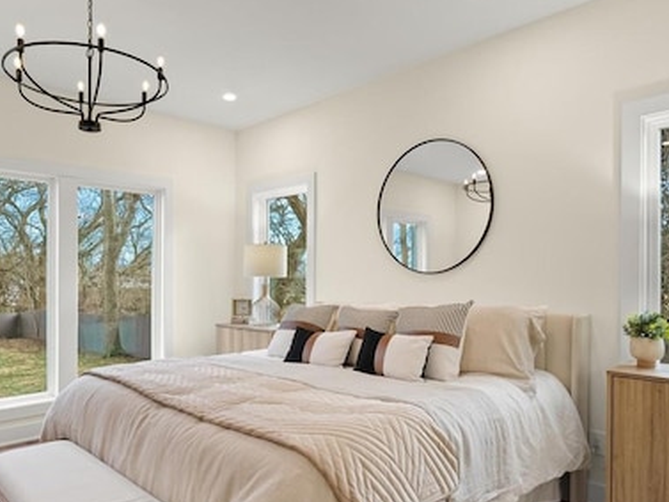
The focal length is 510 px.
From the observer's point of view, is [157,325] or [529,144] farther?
[157,325]

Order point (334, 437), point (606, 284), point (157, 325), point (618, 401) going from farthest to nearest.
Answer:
point (157, 325) > point (606, 284) > point (618, 401) > point (334, 437)

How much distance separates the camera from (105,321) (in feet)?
14.7

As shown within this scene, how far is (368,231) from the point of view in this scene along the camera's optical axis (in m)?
4.11

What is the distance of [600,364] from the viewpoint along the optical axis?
9.43 feet

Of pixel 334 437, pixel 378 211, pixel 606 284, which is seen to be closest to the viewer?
pixel 334 437

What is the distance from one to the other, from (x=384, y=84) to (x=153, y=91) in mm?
1875

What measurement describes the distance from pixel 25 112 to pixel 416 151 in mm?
3043

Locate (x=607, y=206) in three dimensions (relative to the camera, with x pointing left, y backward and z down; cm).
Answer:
(-149, -290, -24)

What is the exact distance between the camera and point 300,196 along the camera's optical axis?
4822 millimetres

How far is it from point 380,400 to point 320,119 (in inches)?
117

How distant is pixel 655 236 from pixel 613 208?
0.84ft

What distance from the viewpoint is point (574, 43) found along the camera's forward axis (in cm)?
309

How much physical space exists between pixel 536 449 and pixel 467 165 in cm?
187

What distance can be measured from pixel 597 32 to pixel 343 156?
6.45 feet

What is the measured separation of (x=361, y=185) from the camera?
4.18 metres

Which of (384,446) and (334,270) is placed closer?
(384,446)

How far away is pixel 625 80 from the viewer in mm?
2888

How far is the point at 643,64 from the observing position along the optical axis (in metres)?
2.84

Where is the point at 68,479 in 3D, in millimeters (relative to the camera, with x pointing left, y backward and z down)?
(1036, -1886, 890)

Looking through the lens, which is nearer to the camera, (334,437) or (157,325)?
(334,437)

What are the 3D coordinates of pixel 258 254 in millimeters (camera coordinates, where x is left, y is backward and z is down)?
(681, -4474, 39)

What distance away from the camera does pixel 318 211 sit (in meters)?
4.50
